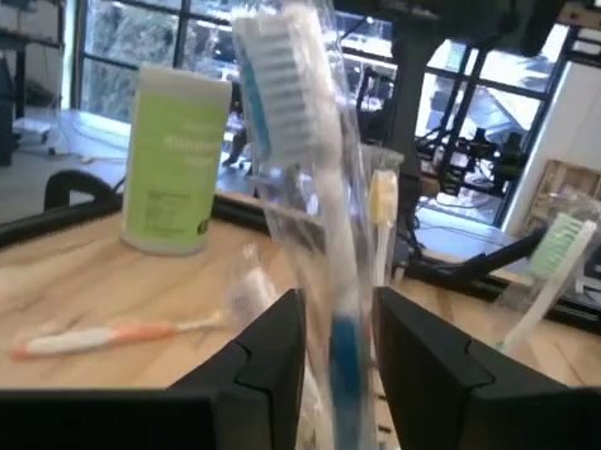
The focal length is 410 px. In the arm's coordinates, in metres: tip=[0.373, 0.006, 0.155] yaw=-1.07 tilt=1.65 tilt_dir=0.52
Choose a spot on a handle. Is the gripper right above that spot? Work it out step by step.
Handle: at (339, 304)
Spot straight below the gripper: below the picture
Error right in the picture ≈ -0.003 m
Error up in the picture ≈ -0.009 m (as if seen from straight overhead; perspective puts the point's pixel above the landing spot)
Picture right, in the arm's axes = (cos(yaw), sin(yaw)) = (cos(-1.07), sin(-1.07)) = (0.480, -0.877)
Picture up, in the arm's axes = (-sin(yaw), cos(yaw)) = (0.877, 0.480)
Move = error right × picture right + error up × picture up = -0.003 × (0.480, -0.877) + (-0.009) × (0.877, 0.480) = (-0.009, -0.002) m
Goal = tip + move = (0.373, 0.006) + (-0.009, -0.002) = (0.364, 0.004) m
Length of the move = √((-0.009)² + (-0.002)²) = 0.009 m
Lined up (within 0.02 m)? 0.009 < 0.02, so yes
